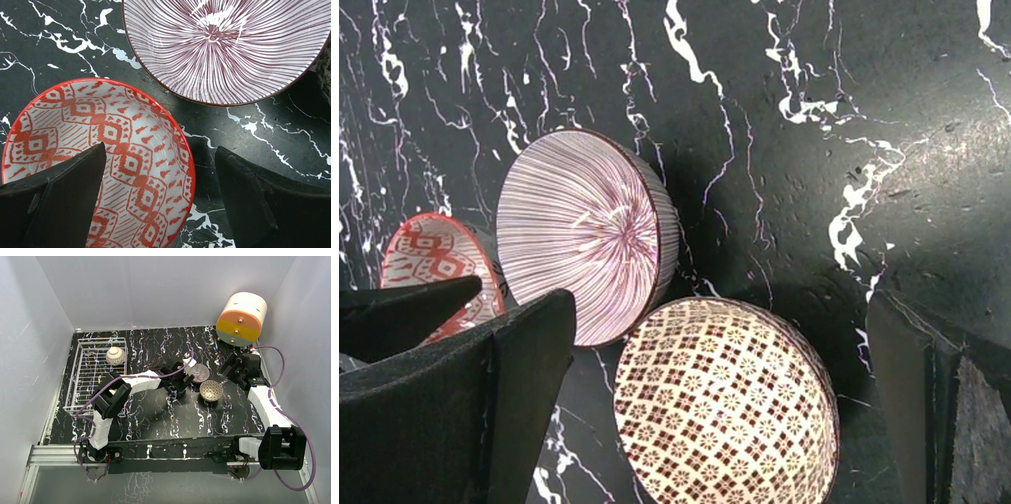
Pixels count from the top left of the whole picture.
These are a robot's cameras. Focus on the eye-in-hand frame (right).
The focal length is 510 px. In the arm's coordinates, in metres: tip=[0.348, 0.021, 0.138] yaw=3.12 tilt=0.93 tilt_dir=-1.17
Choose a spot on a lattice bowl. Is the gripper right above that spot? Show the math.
Lattice bowl: at (723, 445)
Where the gripper would land: (842, 262)
Error right in the image ≈ -0.058 m
Error up in the image ≈ -0.101 m
Image right, in the arm's axes = (cos(yaw), sin(yaw)) = (cos(3.12), sin(3.12)) = (-1.000, 0.022)
Image up, in the arm's axes = (-sin(yaw), cos(yaw)) = (-0.022, -1.000)
Move = error right * image right + error up * image up = -0.058 * (-1.000, 0.022) + (-0.101) * (-0.022, -1.000) = (0.060, 0.100) m
Goal = tip + move = (0.348, 0.021) + (0.060, 0.100) = (0.408, 0.121) m
Distance to move = sqrt(0.060^2 + 0.100^2) = 0.117 m
Lined up (within 0.02 m)? 0.117 >= 0.02, so no
